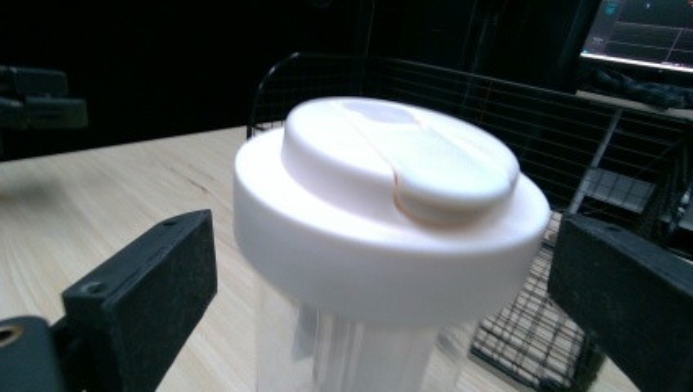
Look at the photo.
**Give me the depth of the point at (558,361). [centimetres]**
25.6 centimetres

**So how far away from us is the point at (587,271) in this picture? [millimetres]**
79 millimetres

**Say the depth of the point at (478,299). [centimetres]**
7.4 centimetres

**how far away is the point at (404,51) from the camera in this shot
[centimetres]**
159.9 centimetres

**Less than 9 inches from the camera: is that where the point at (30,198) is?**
nope

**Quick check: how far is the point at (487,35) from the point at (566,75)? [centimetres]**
39.0 centimetres

